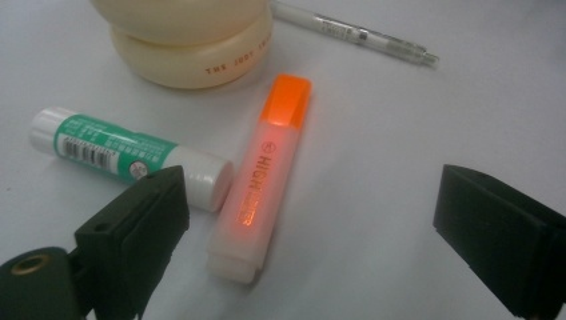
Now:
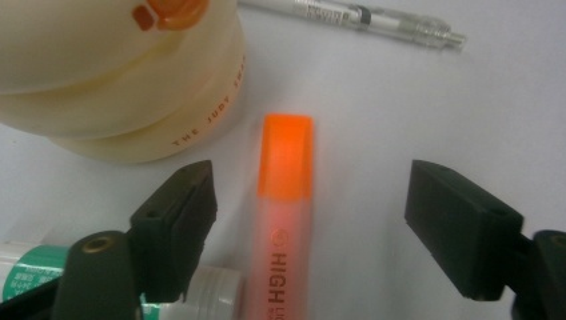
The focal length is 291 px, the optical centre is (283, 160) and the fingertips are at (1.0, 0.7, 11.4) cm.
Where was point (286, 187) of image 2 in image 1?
[282, 117]
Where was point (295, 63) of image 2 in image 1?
[307, 56]
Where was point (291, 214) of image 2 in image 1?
[282, 134]
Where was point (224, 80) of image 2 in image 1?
[252, 37]
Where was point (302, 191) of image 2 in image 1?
[294, 123]
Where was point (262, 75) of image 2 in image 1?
[280, 58]
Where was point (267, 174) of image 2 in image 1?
[270, 107]
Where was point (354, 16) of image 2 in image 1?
[355, 32]
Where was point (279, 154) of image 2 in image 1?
[281, 96]
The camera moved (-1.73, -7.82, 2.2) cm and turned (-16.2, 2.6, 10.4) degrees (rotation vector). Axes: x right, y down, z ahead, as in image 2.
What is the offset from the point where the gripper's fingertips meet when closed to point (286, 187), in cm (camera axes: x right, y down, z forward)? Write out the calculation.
In image 1: (282, 117)
Lens distortion: small
With the camera's turn undone = (282, 117) rotated by (16.2, -2.6, -10.4) degrees = (252, 29)
Shift in y = 29 - 187 = -158 px
Pixels from centre = 29 - 160 = -131 px
Depth = (focal length × move down - pixels from centre × move ahead) / shift = (291 × (-7.82) - (-131) × 2.2) / (-158) = (-2275.62 - (-288.2)) / (-158) = -1987.42 / (-158) = 12.6 cm
Right of the camera = (x - centre x) × depth / focal length = (286 - 283) × 12.6 / 291 = 0.1 cm
Down from the camera = (y - centre y) × depth / focal length = (187 - 160) × 12.6 / 291 = 1.2 cm
Offset = (right, down, depth) - fingertips = (0.1, 1.2, 12.6) - (1.0, 0.7, 11.4) = (-0.9, 0.5, 1.2) cm
Between the fingers? maybe
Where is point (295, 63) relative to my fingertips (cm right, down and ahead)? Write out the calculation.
In image 1: (307, 56)
Lens distortion: small
With the camera's turn undone = (307, 56) rotated by (16.2, -2.6, -10.4) degrees = (266, -52)
Shift in y = -52 - 63 = -115 px
Pixels from centre = -52 - 160 = -212 px
Depth = (focal length × move down - pixels from centre × move ahead) / shift = (291 × (-7.82) - (-212) × 2.2) / (-115) = (-2275.62 - (-466.4)) / (-115) = -1809.22 / (-115) = 15.7 cm
Right of the camera = (x - centre x) × depth / focal length = (295 - 283) × 15.7 / 291 = 0.6 cm
Down from the camera = (y - centre y) × depth / focal length = (63 - 160) × 15.7 / 291 = -5.2 cm
Offset = (right, down, depth) - fingertips = (0.6, -5.2, 15.7) - (1.0, 0.7, 11.4) = (-0.4, -5.9, 4.3) cm
Between the fingers? no
